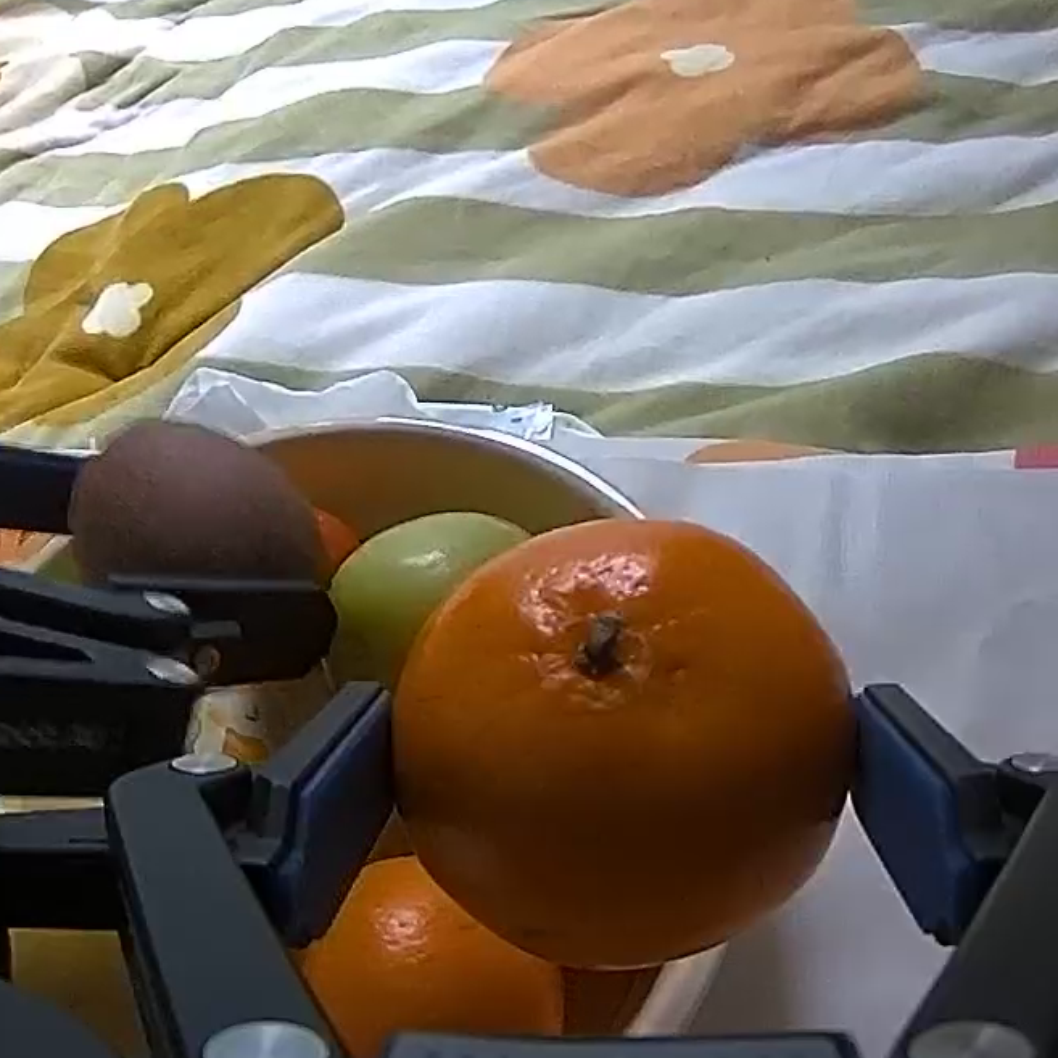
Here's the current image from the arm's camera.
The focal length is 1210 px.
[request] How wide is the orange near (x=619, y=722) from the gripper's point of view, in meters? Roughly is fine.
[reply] About 0.05 m
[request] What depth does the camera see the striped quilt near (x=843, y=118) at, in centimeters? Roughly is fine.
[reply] About 71 cm
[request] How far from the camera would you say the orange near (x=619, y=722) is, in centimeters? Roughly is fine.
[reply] About 12 cm
